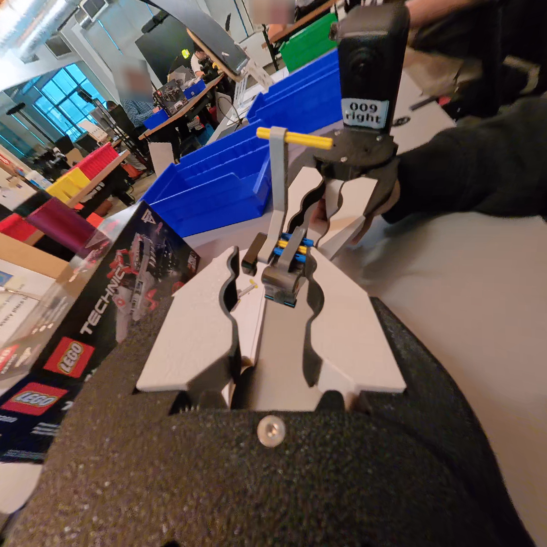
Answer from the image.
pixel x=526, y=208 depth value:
22.7 centimeters
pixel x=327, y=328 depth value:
8.0 centimeters
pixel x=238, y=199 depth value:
41.7 centimeters
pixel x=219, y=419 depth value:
5.2 centimeters
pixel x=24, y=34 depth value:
454.0 centimeters
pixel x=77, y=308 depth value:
22.9 centimeters
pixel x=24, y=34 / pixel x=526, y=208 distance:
819.1 centimeters
